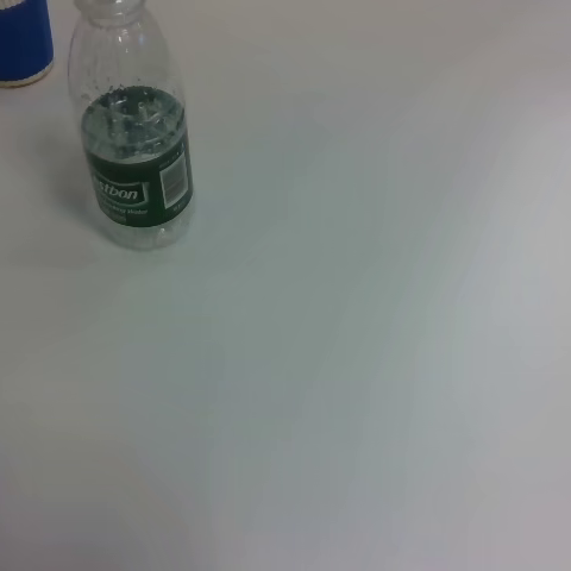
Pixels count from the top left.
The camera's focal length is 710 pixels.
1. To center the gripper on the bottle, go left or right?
Left, I think.
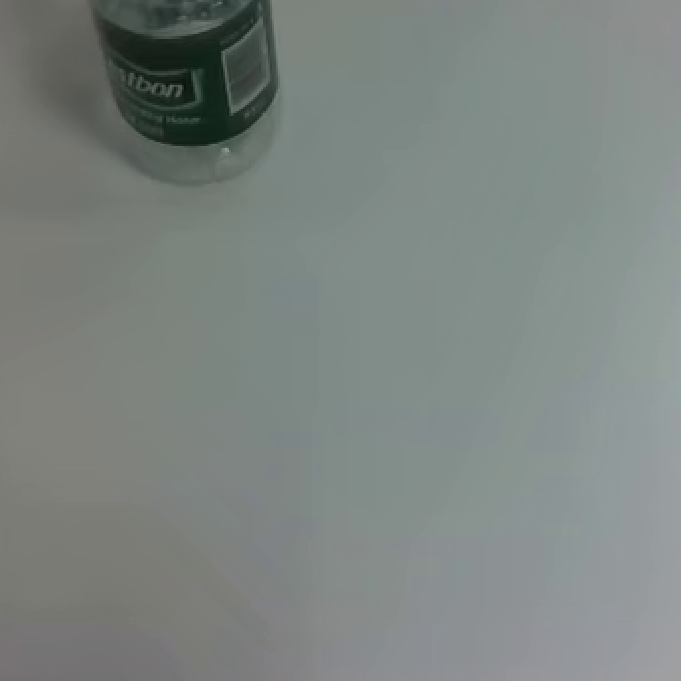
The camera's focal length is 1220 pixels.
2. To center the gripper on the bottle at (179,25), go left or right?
Left, I think.
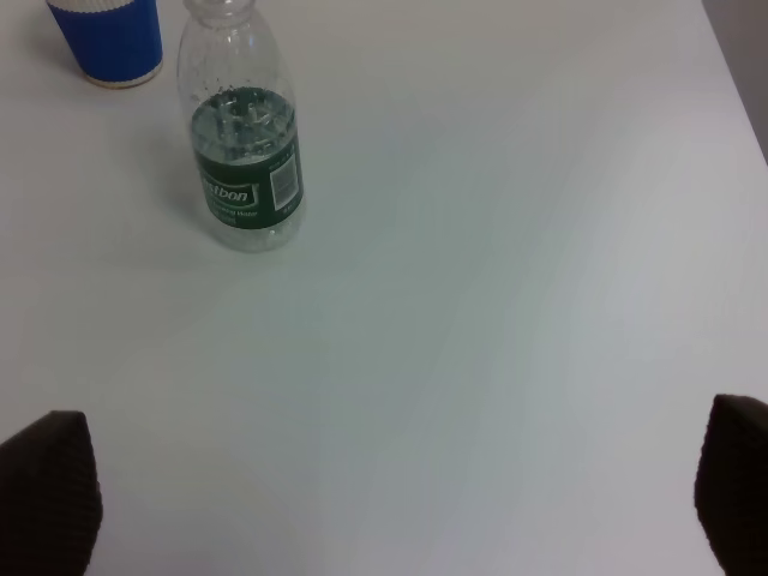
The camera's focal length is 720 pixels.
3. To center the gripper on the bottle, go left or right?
Left, I think.
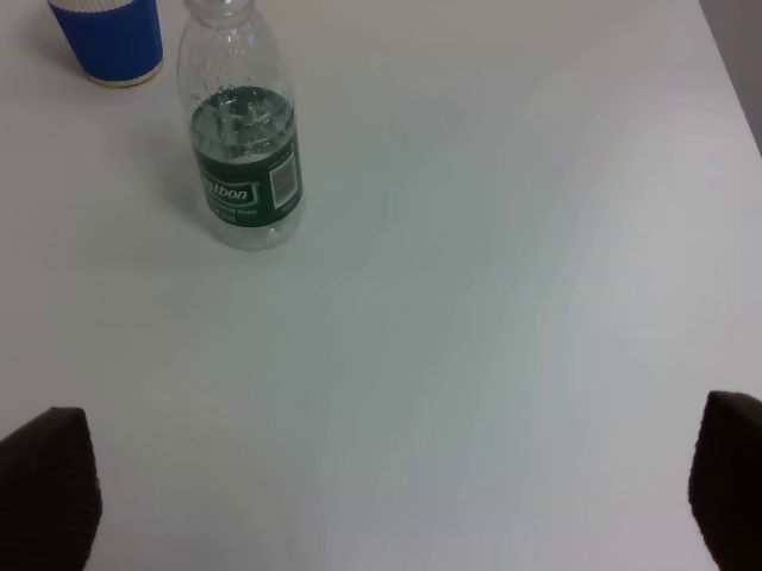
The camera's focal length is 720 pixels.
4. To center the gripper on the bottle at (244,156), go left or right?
Left, I think.
